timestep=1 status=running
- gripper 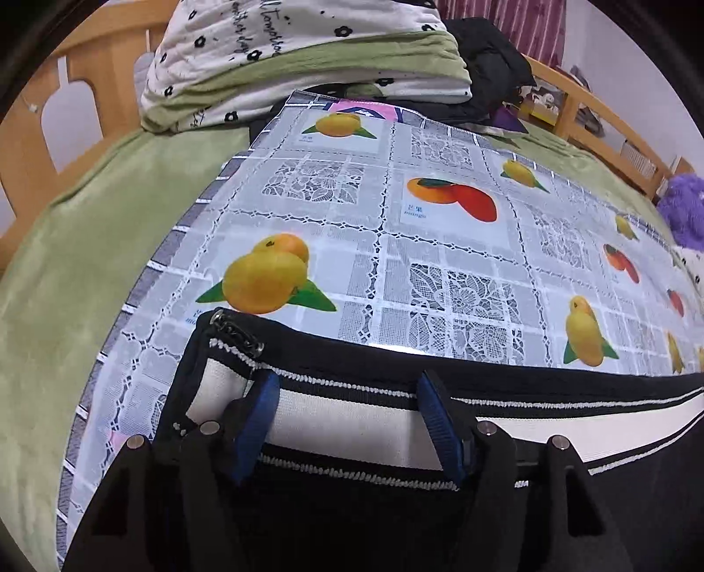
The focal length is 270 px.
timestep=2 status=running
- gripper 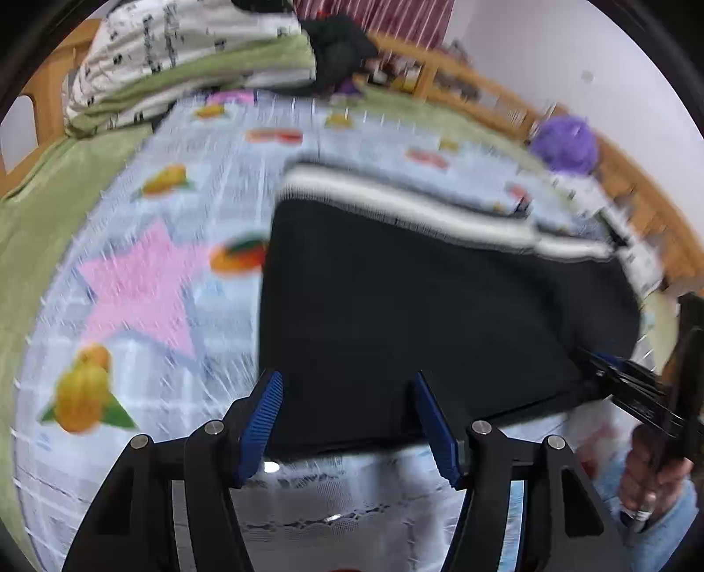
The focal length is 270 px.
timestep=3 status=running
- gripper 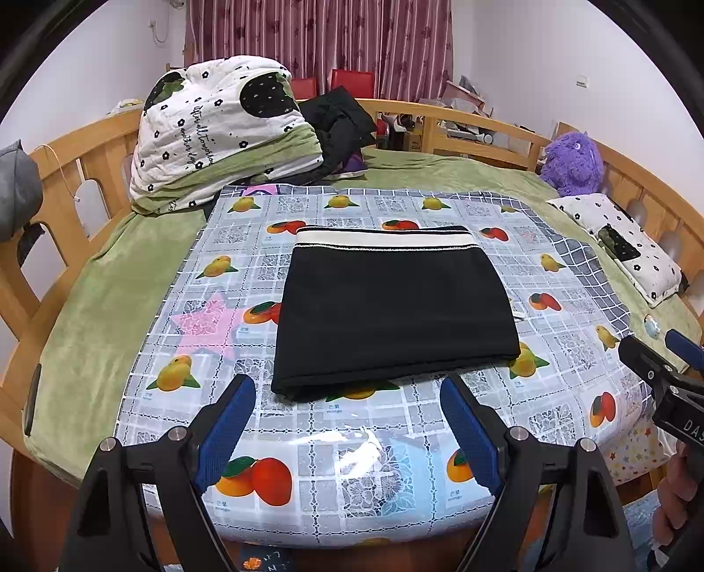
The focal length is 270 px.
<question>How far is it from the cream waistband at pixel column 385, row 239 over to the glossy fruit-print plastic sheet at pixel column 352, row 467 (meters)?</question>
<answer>0.338</answer>
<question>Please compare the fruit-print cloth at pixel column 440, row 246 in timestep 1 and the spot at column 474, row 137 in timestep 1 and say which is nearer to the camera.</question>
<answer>fruit-print cloth at pixel column 440, row 246 in timestep 1</answer>
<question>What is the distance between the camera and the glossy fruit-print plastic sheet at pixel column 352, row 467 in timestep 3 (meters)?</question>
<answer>0.242</answer>
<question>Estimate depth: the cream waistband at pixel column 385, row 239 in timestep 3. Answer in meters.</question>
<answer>0.433</answer>
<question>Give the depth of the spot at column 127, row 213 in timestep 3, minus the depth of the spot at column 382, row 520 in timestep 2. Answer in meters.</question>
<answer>0.540</answer>
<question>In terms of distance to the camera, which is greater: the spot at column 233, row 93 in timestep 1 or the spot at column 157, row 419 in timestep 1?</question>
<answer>spot at column 233, row 93 in timestep 1</answer>
